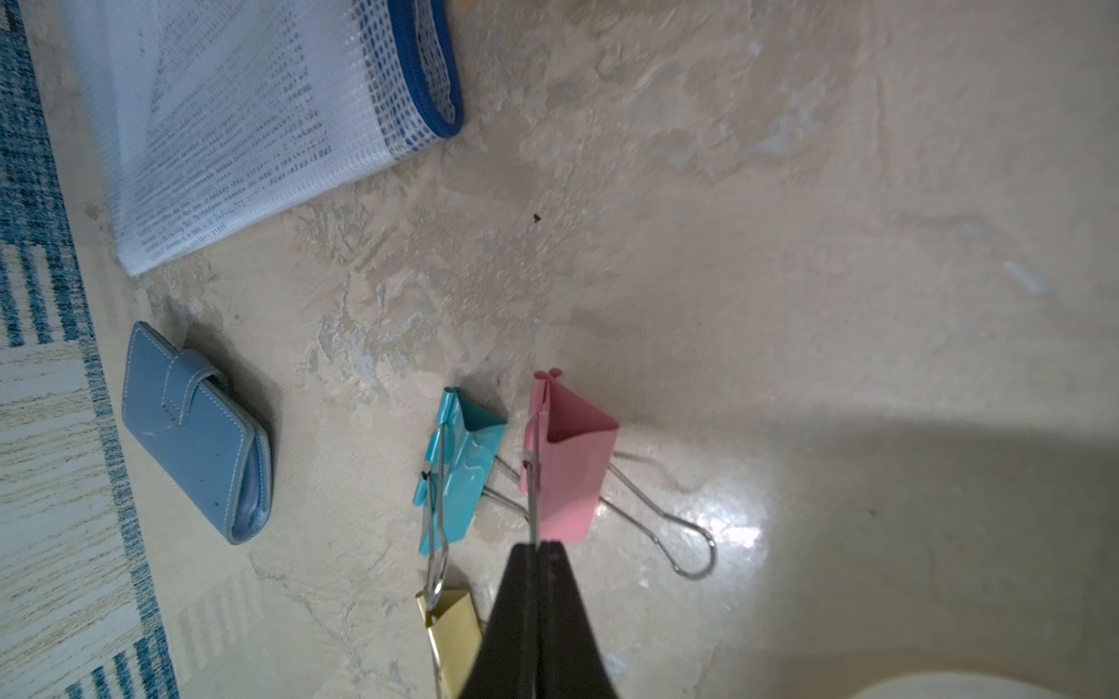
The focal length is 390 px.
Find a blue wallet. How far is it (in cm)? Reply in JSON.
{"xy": [207, 442], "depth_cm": 18.8}
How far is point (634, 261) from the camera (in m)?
0.107
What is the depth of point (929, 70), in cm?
7.8
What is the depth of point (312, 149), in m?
0.127
